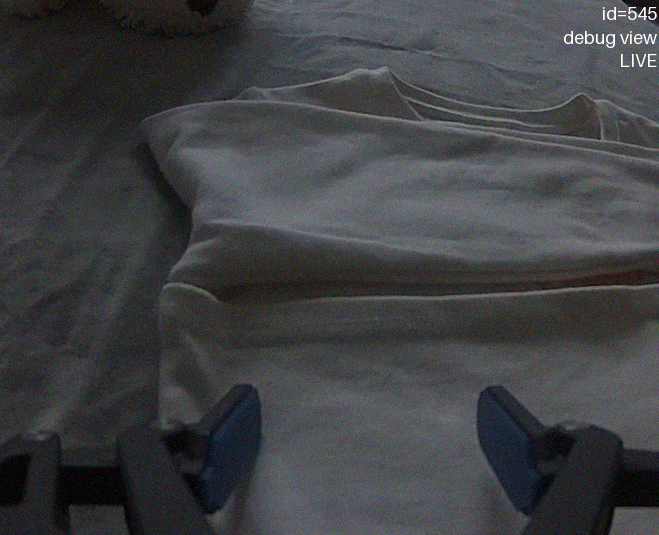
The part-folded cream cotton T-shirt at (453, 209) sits 9.5 inches from the camera.
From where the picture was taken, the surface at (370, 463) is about 6.3 inches away.
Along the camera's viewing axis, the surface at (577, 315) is 8.3 inches out.
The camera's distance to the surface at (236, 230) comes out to 7.8 inches.
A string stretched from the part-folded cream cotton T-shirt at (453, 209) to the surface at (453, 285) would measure 1.6 inches.
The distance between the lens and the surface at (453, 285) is 8.6 inches.
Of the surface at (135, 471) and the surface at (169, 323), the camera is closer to the surface at (135, 471).
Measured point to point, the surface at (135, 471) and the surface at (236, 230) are 4.7 inches apart.
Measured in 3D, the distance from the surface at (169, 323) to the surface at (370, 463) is 2.9 inches.
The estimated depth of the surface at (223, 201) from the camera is 8.2 inches.
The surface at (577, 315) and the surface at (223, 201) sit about 5.5 inches from each other.
